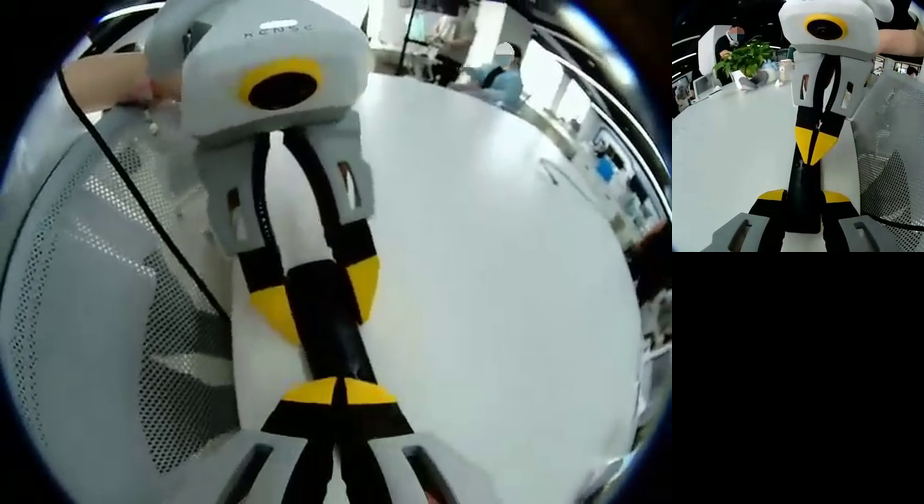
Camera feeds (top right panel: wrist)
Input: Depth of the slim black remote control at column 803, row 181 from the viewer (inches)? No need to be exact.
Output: 4 inches
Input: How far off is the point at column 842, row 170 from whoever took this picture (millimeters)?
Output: 136 millimeters
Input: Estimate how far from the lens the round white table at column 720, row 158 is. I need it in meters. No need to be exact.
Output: 0.16 meters
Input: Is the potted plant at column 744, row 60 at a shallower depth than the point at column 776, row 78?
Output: Yep
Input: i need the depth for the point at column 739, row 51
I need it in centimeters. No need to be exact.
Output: 47 centimeters
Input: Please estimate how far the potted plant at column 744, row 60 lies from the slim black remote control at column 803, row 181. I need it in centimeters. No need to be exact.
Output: 66 centimeters
